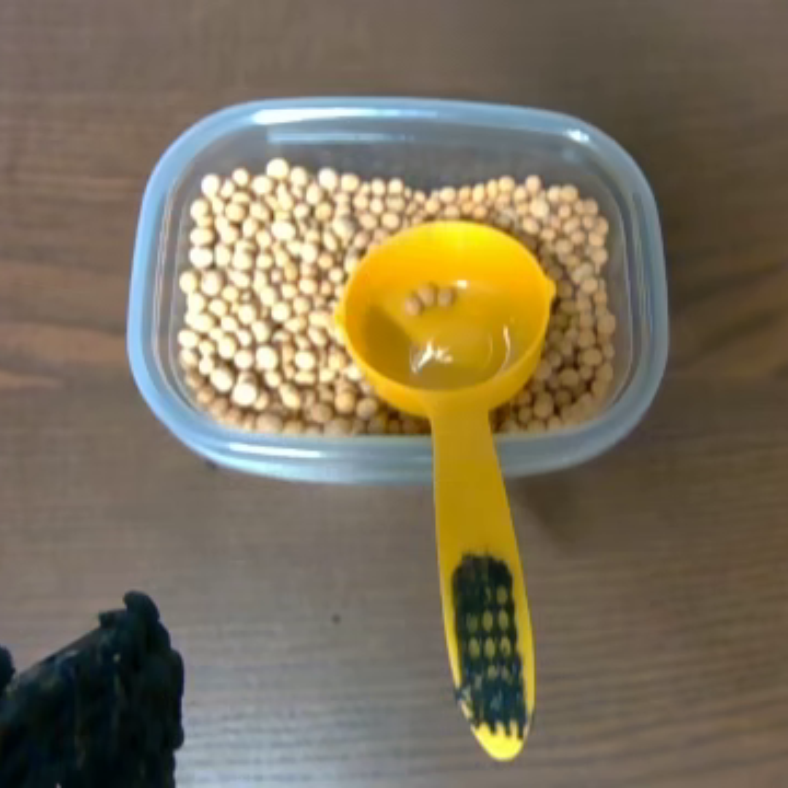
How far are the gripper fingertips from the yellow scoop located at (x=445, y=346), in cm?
around 15.6 centimeters
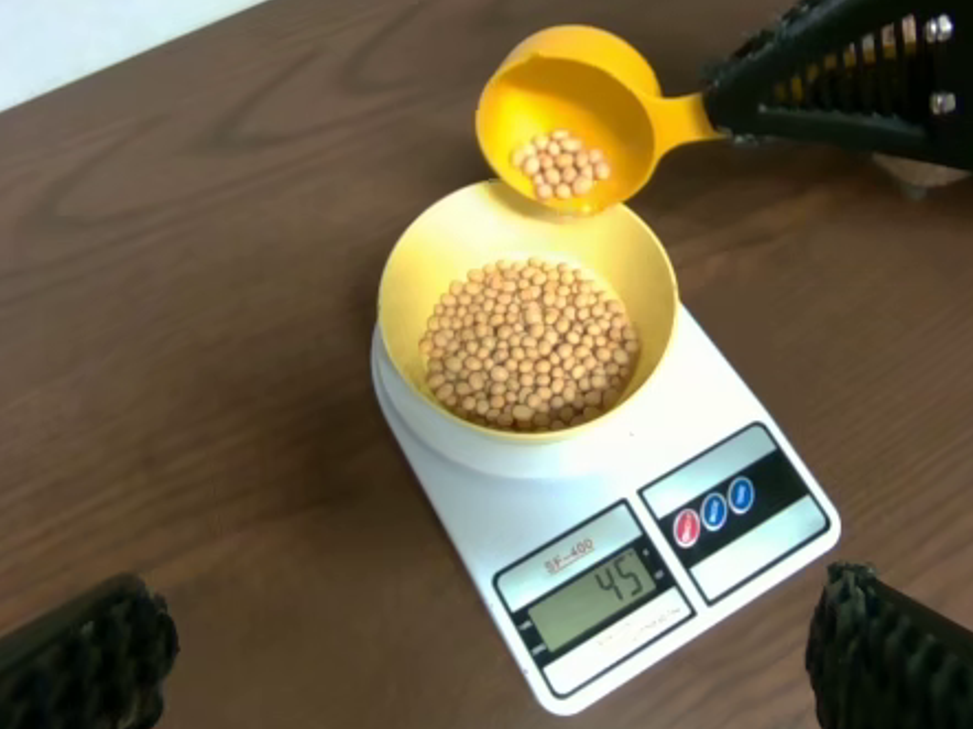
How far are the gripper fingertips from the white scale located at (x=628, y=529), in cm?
around 22.3 centimeters
